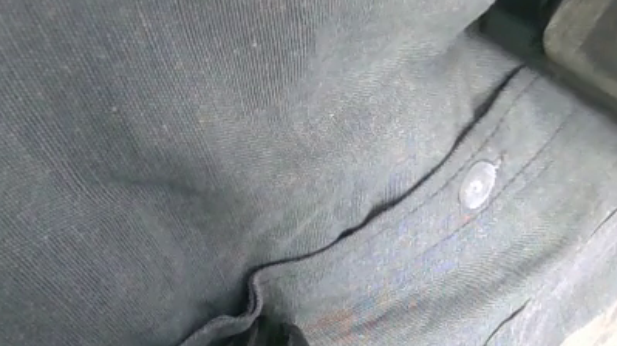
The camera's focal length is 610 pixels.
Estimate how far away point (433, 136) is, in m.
0.14
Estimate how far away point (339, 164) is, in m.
0.12
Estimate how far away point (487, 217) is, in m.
0.17
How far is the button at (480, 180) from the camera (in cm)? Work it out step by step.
Actual span: about 1.4 cm
Endpoints: (466, 209), (490, 162)
Span in pixels = sqrt((490 - 466)^2 + (209 - 162)^2) = 53 px
Distance = focal length * actual span / span in pixels = 610 * 1.4 / 53 = 16.1 cm
